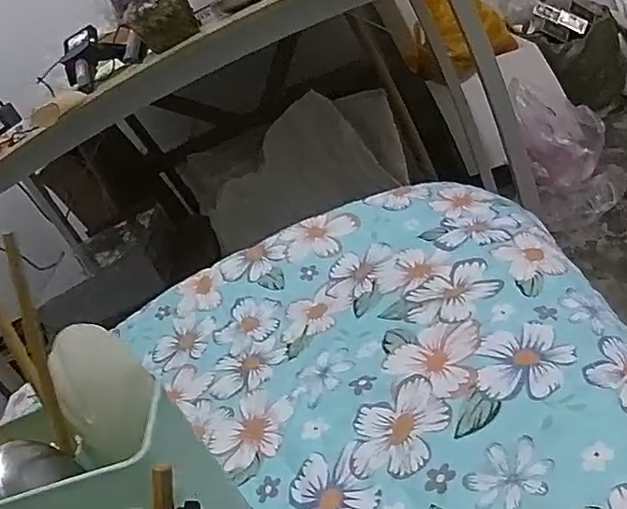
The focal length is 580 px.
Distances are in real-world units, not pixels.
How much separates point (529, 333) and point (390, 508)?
0.475ft

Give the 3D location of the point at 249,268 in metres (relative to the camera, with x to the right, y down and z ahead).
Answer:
(-0.061, 0.014, 0.552)

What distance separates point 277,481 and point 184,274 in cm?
88.5

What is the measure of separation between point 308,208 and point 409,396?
3.356 ft

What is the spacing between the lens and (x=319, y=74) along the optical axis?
170.6 cm

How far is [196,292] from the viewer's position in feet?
1.82

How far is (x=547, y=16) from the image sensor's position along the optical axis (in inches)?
63.24

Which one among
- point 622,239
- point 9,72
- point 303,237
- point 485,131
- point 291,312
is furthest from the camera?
point 9,72

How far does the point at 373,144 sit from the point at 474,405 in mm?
1124

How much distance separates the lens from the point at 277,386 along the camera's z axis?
413 mm

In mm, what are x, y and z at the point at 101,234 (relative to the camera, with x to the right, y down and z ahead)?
(-508, -58, 1339)

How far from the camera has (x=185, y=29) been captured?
1.05 metres

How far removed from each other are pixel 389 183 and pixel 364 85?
27.3cm

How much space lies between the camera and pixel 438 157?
156.5cm

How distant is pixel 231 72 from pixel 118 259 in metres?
0.83

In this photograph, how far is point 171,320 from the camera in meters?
0.54

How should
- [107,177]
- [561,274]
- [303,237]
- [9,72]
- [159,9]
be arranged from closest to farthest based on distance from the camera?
[561,274]
[303,237]
[159,9]
[107,177]
[9,72]

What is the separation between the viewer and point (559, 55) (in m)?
1.55

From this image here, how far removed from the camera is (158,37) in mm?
1051

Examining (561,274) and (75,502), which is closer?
(75,502)

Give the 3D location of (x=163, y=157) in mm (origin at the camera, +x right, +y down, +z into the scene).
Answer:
(-492, -338, 1907)

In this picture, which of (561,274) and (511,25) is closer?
(561,274)
